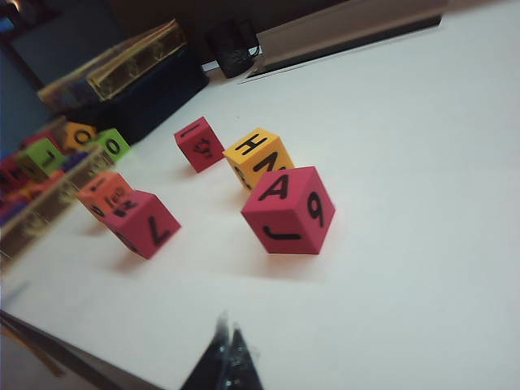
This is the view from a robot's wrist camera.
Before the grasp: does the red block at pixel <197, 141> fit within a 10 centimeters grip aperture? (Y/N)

Y.

